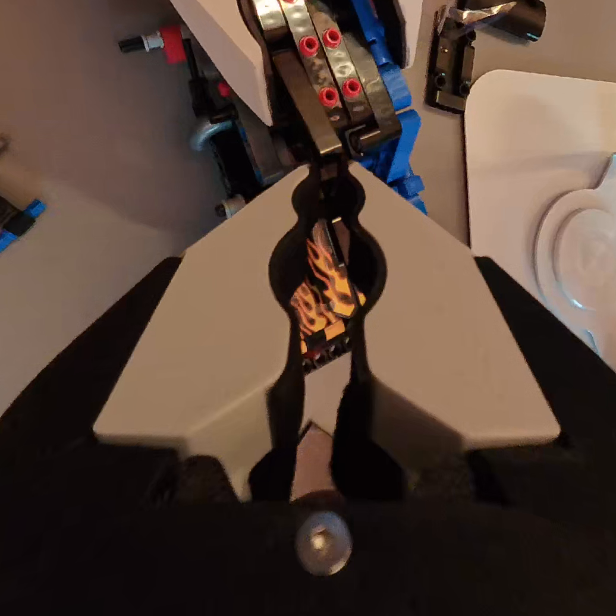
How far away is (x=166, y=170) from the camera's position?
206 mm

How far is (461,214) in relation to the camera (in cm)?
26.1

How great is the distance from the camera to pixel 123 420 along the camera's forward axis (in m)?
0.071

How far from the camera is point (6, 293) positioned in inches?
7.64

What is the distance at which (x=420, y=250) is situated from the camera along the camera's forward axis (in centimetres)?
9.5

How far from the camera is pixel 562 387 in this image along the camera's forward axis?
0.072 m

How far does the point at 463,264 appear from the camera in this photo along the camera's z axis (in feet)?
0.302

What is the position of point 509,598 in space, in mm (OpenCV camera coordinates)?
(20, 26, 52)

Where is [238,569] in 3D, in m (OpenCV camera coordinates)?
(-0.006, 0.025, 0.054)

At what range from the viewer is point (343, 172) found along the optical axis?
0.120 m

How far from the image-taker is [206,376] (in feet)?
0.247
